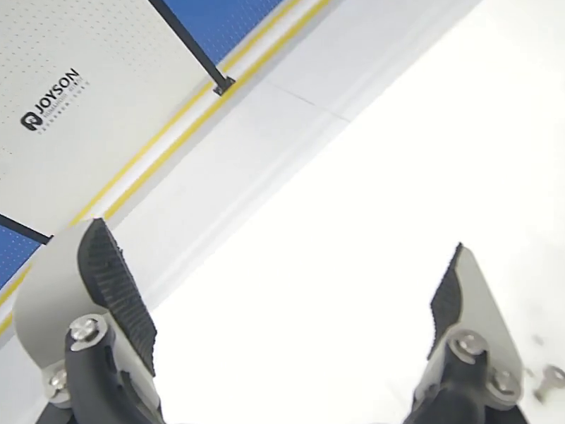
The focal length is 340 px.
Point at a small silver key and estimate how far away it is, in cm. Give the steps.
Position in the image: (553, 377)
Edges: (534, 390), (564, 371)
Apparent size = √((564 − 534)² + (390 − 371)²) = 36 px
Actual size ≈ 2.9 cm
Distance from the camera = focal length × actual size ÷ apparent size = 340 × 2.9 ÷ 36 = 27.4 cm
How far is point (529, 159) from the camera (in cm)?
36.0
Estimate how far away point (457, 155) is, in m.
0.40
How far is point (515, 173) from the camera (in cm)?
36.0
